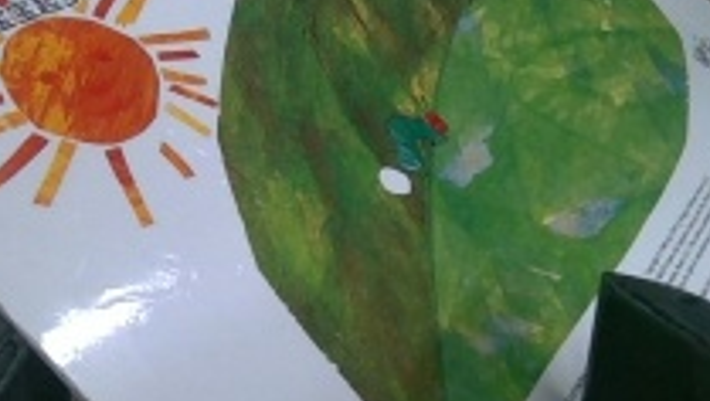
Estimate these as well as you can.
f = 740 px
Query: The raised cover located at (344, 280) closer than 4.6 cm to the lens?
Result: nope
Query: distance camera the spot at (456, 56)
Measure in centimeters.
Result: About 14.8 cm.
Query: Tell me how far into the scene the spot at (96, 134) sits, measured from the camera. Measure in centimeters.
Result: 8.7 cm from the camera.
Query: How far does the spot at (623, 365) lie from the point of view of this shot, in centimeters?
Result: Roughly 9.0 cm.
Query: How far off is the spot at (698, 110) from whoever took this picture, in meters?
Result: Approximately 0.173 m.
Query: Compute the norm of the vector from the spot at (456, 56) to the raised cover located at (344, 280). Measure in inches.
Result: 2.7 in
